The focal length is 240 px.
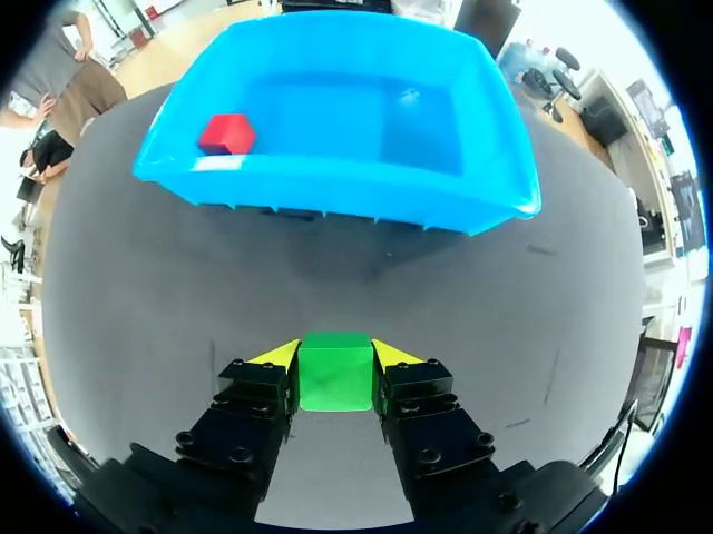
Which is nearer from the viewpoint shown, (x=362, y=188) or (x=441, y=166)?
(x=362, y=188)

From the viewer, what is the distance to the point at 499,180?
11.3 centimetres

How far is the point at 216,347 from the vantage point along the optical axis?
0.472 feet

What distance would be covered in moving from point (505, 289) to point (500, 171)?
91mm

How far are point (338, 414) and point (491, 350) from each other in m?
0.122

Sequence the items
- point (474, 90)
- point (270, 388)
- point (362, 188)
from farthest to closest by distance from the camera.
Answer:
point (474, 90) → point (362, 188) → point (270, 388)

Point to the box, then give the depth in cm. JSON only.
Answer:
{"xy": [334, 201], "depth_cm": 13.1}

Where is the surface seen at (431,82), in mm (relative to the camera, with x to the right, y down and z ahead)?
(85, -170, 168)

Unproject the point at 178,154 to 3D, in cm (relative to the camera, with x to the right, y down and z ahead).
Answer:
(-11.2, -7.2, 12.0)

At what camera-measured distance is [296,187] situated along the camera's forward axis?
0.113 meters

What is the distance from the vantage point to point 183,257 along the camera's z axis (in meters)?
0.153

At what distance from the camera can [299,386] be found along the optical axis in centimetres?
9.3

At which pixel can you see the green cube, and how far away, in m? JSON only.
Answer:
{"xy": [334, 373], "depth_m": 0.094}

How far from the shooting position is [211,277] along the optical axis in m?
0.151

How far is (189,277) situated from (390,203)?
0.151 m

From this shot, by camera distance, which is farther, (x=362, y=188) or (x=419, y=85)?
(x=419, y=85)

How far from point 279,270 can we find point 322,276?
0.096 ft

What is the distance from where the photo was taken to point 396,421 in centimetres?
6.1

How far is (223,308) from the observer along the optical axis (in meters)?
0.148
